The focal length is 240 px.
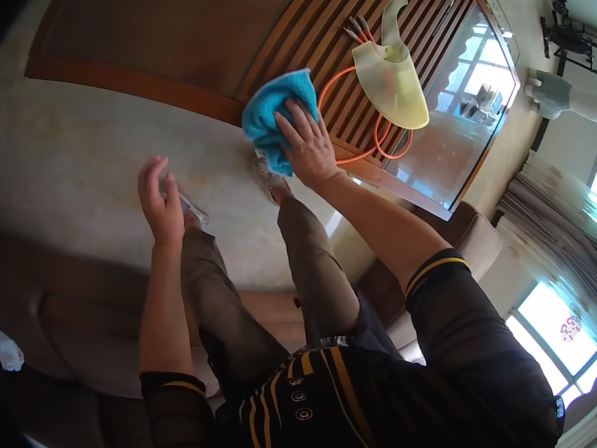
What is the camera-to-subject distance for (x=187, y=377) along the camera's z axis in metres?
0.274

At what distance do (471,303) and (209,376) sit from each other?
1.668 feet

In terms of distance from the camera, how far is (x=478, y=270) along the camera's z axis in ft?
4.013

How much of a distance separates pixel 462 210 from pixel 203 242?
46.00 inches

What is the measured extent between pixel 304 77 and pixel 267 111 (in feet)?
0.289

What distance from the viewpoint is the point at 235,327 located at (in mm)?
486

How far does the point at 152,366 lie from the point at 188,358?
6.9 cm

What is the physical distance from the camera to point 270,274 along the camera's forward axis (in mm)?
1233

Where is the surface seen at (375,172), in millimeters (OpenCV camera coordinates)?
(179, -121, 533)

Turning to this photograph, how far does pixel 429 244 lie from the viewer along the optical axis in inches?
10.43

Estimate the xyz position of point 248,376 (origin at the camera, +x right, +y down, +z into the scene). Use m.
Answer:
(-0.112, 0.315, 0.421)

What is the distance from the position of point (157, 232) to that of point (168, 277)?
72 mm

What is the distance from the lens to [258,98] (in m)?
0.331

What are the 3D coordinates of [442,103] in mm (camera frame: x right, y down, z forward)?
(2093, -1806, 2768)

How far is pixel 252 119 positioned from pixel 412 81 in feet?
1.097

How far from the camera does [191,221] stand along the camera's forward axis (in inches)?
31.00

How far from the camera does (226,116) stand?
34.7 centimetres

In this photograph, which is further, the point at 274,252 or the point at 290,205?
the point at 274,252

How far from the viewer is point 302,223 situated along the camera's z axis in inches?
25.24
